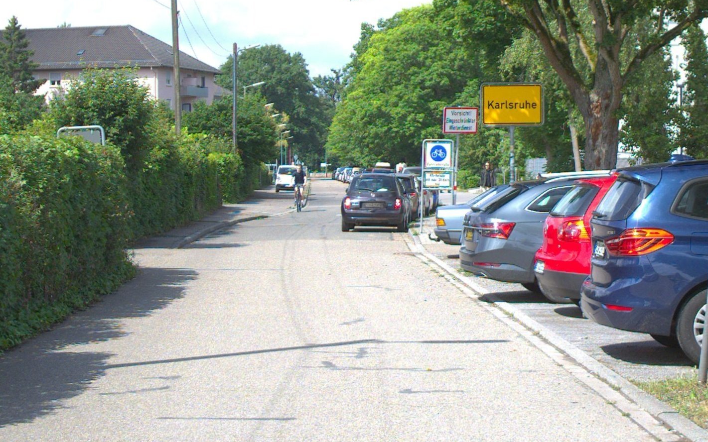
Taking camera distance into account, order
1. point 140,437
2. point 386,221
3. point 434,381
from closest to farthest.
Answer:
point 140,437, point 434,381, point 386,221

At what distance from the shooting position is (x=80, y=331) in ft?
53.8

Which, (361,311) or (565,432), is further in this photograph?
(361,311)

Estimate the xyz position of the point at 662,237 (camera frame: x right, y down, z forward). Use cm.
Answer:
(237, 13, 1317)

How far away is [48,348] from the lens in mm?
14800

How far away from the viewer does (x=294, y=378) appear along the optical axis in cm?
1287

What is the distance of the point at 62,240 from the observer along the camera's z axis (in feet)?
56.5

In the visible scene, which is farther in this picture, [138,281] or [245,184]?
[245,184]

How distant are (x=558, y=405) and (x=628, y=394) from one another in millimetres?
709

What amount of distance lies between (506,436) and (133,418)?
7.66 feet

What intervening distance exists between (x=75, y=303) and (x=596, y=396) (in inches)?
313

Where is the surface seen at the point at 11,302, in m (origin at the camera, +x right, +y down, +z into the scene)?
(-2.90, 0.68, 14.42)

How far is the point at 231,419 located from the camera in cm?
1067

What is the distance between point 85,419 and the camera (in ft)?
34.5

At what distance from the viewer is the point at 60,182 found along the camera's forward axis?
17018 millimetres

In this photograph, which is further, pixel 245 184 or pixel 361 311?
pixel 245 184

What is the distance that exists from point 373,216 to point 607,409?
32634 mm

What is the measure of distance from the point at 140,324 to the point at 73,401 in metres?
5.56

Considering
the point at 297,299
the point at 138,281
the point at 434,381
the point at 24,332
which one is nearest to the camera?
the point at 434,381

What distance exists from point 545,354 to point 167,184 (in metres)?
25.1

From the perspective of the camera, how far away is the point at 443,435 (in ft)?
32.7

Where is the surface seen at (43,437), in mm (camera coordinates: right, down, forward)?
(-1807, 1253, 9929)

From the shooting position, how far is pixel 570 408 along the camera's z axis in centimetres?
1131
